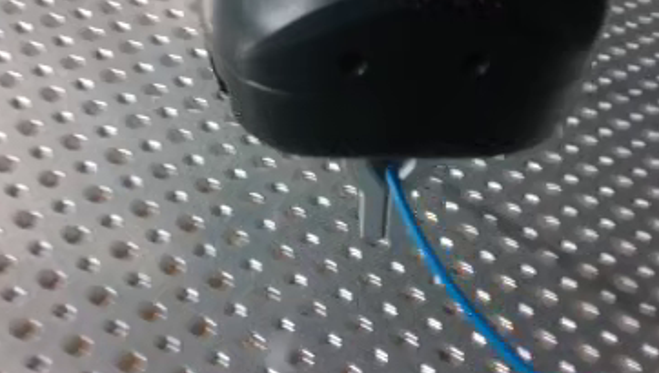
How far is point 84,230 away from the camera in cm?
23.0

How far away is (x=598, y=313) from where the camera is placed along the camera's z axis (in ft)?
0.82

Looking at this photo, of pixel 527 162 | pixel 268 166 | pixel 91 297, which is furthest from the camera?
pixel 527 162

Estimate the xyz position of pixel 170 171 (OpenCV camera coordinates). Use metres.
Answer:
(-0.072, -0.007, 0.252)

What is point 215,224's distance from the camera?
0.792 ft

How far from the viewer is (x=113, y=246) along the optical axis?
23.0 cm

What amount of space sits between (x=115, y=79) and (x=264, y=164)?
0.274 ft

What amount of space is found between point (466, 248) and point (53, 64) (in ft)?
0.70

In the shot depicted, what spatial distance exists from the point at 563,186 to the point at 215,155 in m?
0.18

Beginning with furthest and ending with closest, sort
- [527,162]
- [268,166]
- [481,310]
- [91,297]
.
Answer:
1. [527,162]
2. [268,166]
3. [481,310]
4. [91,297]

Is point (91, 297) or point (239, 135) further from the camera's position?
point (239, 135)

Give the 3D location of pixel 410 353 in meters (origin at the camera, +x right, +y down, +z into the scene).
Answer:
(0.034, 0.070, 0.227)

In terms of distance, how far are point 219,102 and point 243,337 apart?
116 millimetres

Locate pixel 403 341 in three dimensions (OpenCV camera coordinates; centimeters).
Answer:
(3.1, 6.5, 22.9)

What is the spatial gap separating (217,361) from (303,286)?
0.05 meters

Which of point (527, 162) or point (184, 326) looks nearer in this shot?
point (184, 326)

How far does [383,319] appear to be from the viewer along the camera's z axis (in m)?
0.23

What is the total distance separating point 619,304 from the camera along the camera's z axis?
0.839ft

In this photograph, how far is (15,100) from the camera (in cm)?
25.5

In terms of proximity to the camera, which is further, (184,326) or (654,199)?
(654,199)

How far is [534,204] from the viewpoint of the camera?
0.28 m

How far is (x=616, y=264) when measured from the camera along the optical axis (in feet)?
0.87

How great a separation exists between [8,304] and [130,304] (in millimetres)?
43
